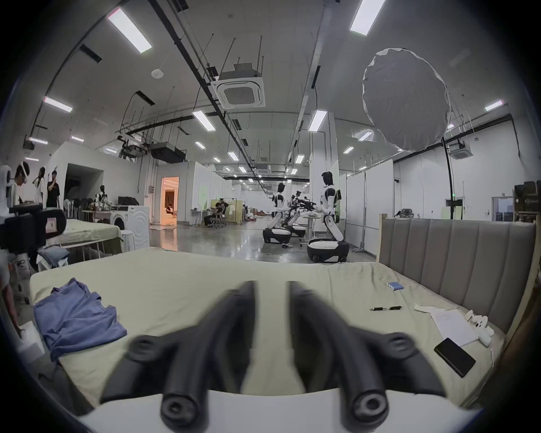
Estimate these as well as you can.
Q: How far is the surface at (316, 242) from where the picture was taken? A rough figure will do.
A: 2.6 meters from the camera.
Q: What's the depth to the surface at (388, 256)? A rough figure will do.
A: 0.9 meters.
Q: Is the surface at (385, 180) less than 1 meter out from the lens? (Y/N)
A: N
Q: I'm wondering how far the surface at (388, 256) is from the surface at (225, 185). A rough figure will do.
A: roughly 8.1 meters
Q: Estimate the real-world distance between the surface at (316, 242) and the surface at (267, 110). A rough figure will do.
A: Just about 6.1 meters.
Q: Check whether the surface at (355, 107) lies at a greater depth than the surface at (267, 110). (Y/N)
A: N
